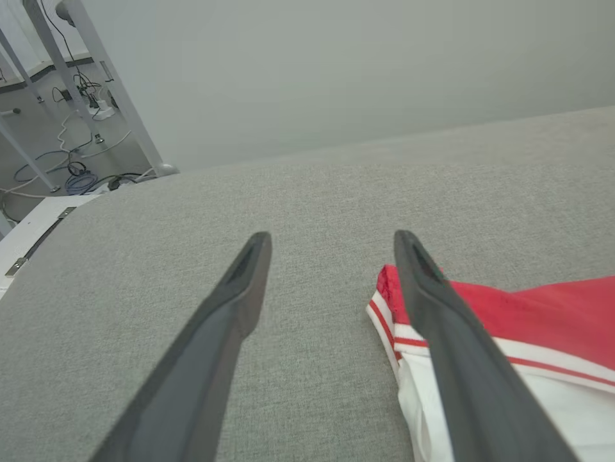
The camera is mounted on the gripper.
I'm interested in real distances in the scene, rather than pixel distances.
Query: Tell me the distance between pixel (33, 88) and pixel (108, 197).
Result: They're about 2535 mm apart.
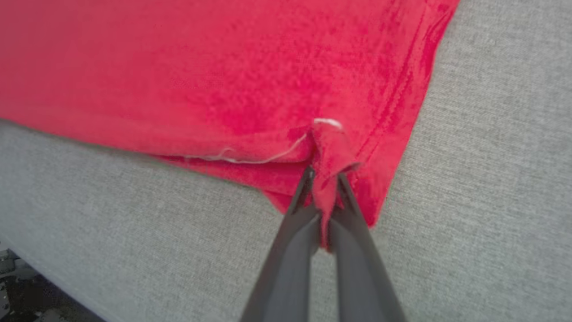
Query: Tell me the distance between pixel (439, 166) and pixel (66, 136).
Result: They're about 225 mm apart.
